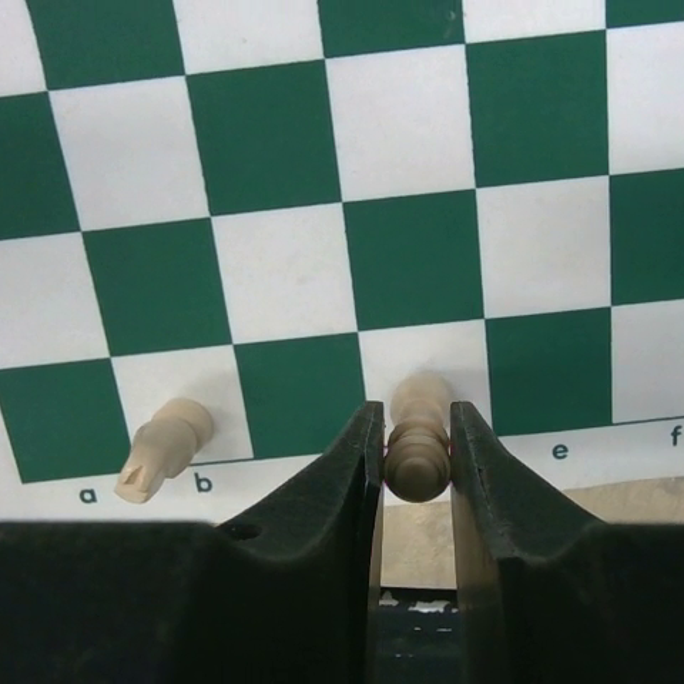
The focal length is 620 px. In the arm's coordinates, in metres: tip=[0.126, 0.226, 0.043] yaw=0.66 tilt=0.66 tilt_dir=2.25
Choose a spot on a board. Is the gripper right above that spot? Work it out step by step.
Board: pixel (641, 213)
Going straight down, the gripper lands at: (418, 415)
Error right in the picture ≈ 0.062 m
Error up in the picture ≈ 0.048 m
Picture right, in the arm's axes = (cos(yaw), sin(yaw)) = (cos(0.66), sin(0.66)) = (0.790, 0.613)
Picture up, in the arm's axes = (-sin(yaw), cos(yaw)) = (-0.613, 0.790)
Move = error right × picture right + error up × picture up = 0.062 × (0.790, 0.613) + 0.048 × (-0.613, 0.790) = (0.020, 0.076) m
Target = tip + move = (0.126, 0.226) + (0.020, 0.076) = (0.146, 0.302) m
Length of the move = √(0.020² + 0.076²) = 0.079 m
Lined up (within 0.02 m)? 0.079 ≥ 0.02, so no
